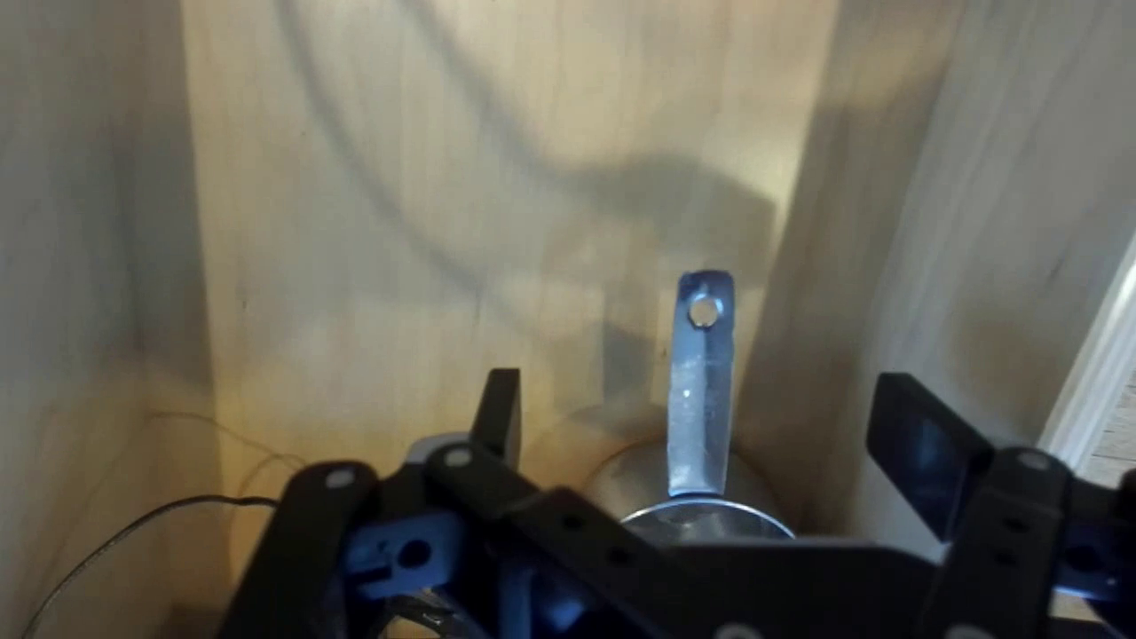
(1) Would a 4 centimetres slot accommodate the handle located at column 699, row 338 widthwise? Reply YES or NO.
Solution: YES.
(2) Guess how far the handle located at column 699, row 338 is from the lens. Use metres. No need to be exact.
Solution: 0.16
